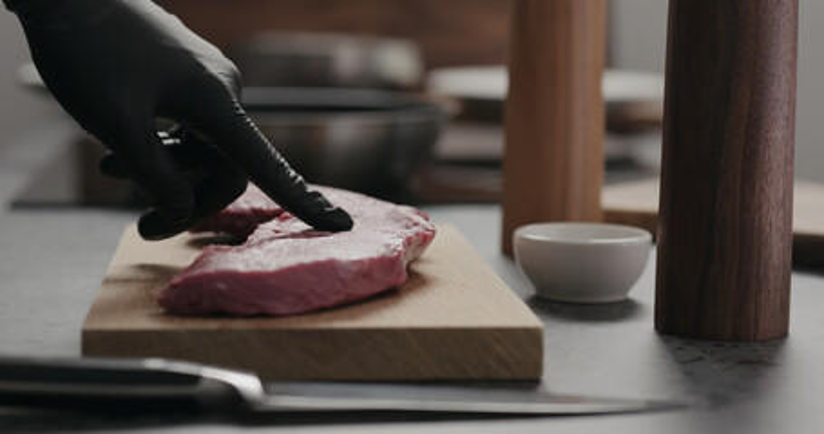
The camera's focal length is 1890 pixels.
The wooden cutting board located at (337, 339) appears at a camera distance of 1012 millimeters.
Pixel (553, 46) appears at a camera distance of 1372 millimeters.
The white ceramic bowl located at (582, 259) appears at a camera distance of 1197 millimeters.
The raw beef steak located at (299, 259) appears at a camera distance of 1048 millimeters.
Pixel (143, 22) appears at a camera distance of 1119 millimeters.
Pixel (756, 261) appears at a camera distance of 1084 millimeters.
